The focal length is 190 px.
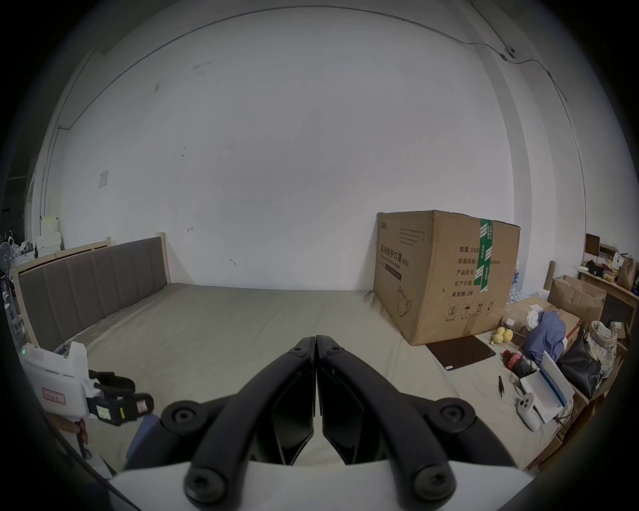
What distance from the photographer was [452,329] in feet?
1.96

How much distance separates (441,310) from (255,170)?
1.20 metres

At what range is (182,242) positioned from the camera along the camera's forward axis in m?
1.13

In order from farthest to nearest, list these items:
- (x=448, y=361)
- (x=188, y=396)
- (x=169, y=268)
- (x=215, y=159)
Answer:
(x=169, y=268) > (x=215, y=159) > (x=448, y=361) > (x=188, y=396)

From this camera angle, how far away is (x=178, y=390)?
33.6 cm

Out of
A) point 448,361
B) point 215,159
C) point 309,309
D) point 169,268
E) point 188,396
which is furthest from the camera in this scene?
point 169,268

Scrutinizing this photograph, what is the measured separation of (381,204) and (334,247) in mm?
394

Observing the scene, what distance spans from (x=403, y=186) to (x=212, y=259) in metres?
1.34

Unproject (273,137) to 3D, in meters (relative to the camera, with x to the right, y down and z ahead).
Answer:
(-0.286, -0.736, 1.001)

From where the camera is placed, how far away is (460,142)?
970 millimetres

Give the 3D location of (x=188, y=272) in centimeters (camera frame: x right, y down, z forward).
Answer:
(-96.4, 12.1, 117.1)

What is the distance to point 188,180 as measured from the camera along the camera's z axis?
1042 millimetres

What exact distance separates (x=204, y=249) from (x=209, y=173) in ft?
1.70

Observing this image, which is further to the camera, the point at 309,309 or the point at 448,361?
the point at 309,309

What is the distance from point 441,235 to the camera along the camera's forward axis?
52.8 cm

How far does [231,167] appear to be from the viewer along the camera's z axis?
1.03 meters

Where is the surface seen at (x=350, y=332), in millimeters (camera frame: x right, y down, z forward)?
(124, 308, 722)

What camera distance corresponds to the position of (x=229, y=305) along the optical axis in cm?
90.1

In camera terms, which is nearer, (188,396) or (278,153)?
(188,396)

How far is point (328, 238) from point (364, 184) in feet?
1.29

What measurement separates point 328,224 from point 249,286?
0.66m

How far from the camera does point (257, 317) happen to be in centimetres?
80.9
